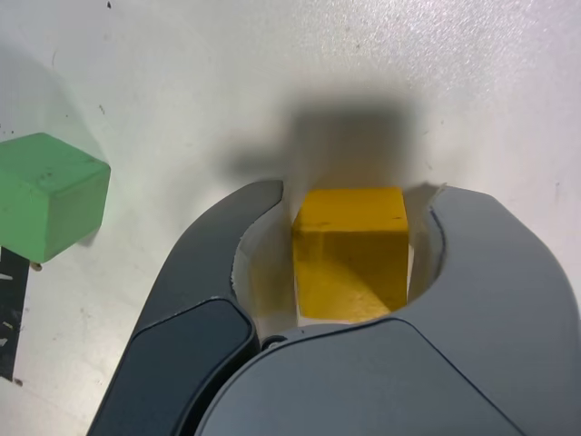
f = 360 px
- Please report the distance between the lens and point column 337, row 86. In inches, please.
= 5.5
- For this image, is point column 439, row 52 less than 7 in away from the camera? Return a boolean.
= True
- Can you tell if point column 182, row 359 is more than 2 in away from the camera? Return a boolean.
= True
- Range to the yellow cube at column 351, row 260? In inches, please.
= 4.6
